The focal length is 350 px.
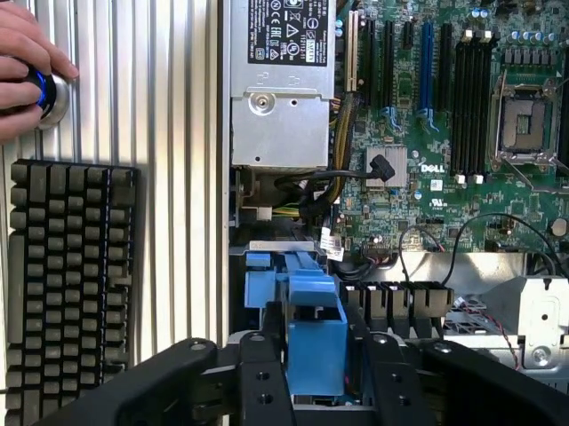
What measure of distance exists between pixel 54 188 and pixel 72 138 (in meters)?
0.065

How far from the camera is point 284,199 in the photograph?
15.02 inches

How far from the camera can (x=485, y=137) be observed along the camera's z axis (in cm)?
38.4

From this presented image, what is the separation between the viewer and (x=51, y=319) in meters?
0.363

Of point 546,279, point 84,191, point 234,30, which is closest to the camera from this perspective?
point 234,30

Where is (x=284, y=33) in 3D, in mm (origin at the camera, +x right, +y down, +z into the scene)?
(0, -117, 220)

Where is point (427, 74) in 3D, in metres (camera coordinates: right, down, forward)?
(0.153, -0.153, 0.371)

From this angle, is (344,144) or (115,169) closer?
(344,144)

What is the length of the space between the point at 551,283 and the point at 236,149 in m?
0.311

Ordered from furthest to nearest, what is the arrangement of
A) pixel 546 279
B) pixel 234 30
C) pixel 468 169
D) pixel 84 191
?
1. pixel 468 169
2. pixel 84 191
3. pixel 546 279
4. pixel 234 30

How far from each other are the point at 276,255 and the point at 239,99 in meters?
0.108

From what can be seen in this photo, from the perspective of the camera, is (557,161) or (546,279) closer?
(546,279)

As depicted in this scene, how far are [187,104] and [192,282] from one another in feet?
0.660

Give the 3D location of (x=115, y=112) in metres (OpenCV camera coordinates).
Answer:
(-0.187, -0.116, 0.383)

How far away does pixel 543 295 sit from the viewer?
1.046ft

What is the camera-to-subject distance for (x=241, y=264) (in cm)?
24.6

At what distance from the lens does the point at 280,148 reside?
0.228 meters

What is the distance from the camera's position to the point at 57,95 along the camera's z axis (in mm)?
365

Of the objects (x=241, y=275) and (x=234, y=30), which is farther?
(x=241, y=275)

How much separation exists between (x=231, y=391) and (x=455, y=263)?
1.234 feet

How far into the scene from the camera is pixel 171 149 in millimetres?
389

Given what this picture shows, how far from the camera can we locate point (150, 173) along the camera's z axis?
390 mm

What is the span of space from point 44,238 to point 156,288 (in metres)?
0.125
